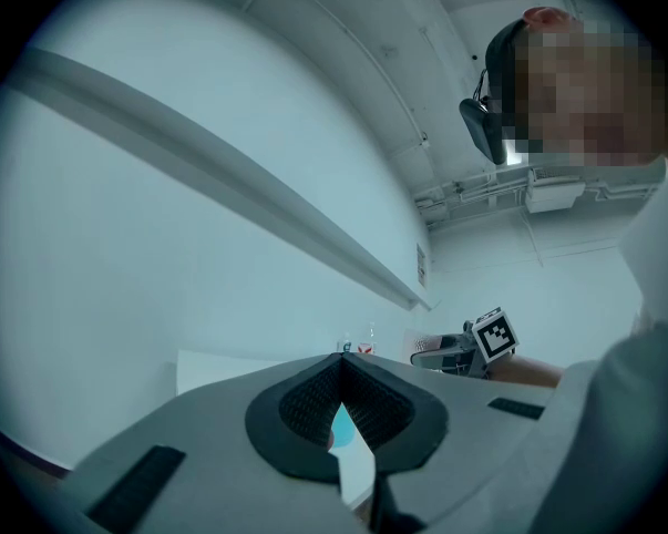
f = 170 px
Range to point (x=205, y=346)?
around 499 millimetres

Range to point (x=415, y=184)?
around 2222 millimetres

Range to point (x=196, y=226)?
around 542 millimetres

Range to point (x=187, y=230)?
around 516 millimetres

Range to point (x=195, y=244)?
around 535 millimetres

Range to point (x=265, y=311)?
around 705 millimetres

